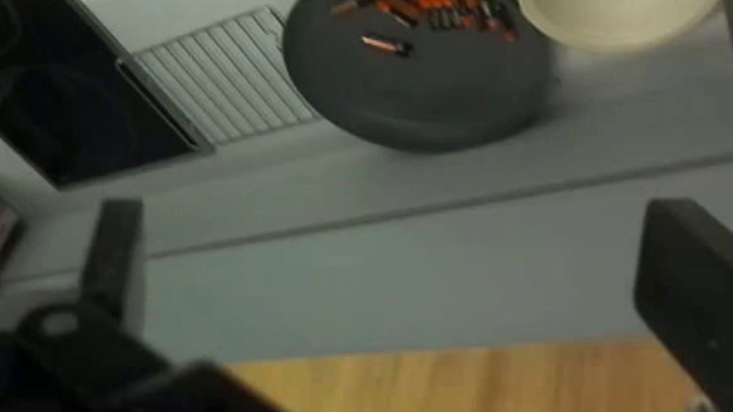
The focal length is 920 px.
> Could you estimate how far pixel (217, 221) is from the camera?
Approximately 114.8 cm.
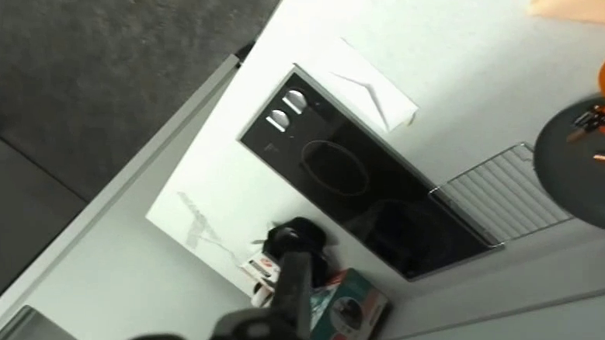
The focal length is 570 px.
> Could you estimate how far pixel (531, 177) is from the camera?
Approximately 86.5 cm.
